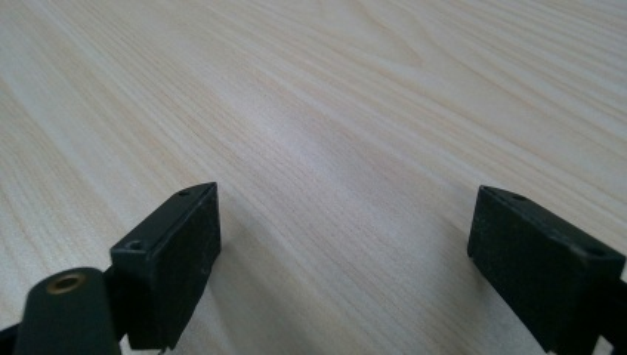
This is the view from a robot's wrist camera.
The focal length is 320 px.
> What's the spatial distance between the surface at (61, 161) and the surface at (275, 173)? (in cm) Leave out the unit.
8.0
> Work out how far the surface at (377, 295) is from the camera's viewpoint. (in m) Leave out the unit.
0.097
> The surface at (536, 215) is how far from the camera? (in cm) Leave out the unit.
7.0
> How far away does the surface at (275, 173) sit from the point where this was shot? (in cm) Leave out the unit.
11.7
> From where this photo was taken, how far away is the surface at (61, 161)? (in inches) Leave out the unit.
4.7
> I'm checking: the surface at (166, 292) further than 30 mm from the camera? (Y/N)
Y
